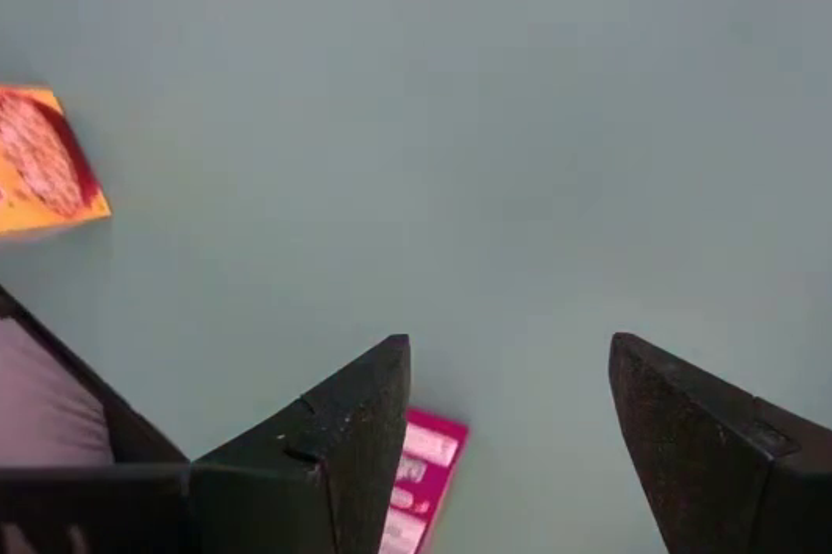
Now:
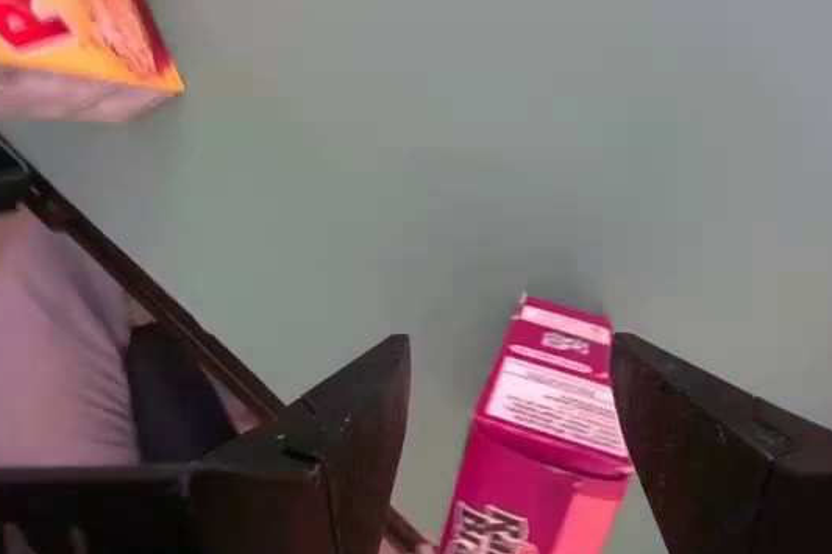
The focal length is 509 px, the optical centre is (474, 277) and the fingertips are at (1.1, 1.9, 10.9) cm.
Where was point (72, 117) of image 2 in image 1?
[10, 243]
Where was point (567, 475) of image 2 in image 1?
out of view
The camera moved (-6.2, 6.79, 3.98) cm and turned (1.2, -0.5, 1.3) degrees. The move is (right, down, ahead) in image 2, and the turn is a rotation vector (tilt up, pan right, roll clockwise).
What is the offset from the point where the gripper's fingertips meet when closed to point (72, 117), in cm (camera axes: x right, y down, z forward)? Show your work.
In image 1: (10, 243)
Lens distortion: small
Corrected for the turn = (10, 243) rotated by (-1.2, 0.5, -1.3) degrees = (18, 264)
Parallax in y = 264 - 117 = 147 px
Pixels from centre = 264 - 277 = -13 px
Depth = (focal length · move down - pixels from centre · move ahead) / parallax = (509 · 6.79 - (-13) · 3.98) / 147 = (3456.11 - (-51.74)) / 147 = 3507.85 / 147 = 23.9 cm
Right of the camera ≈ -19.2 cm
Down from the camera ≈ -7.6 cm
From the fingertips = (right, down, depth) - fingertips = (-19.2, -7.6, 23.9) - (1.1, 1.9, 10.9) = (-20.3, -9.5, 13.0) cm
Would the fingertips close on that exact spot? no
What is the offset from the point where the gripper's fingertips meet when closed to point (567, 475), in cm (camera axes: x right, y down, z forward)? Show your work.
In image 1: out of view, so can't triangulate
Depth by eye ≈ 12.4 cm
Right of the camera = (x - centre x) · depth / focal length = (567 - 474) · 12.4 / 509 = 2.3 cm
Down from the camera = (y - centre y) · depth / focal length = (475 - 277) · 12.4 / 509 = 4.8 cm
From the fingertips = (right, down, depth) - fingertips = (2.3, 4.8, 12.4) - (1.1, 1.9, 10.9) = (1.2, 2.9, 1.5) cm
Would the fingertips close on that exact spot? no
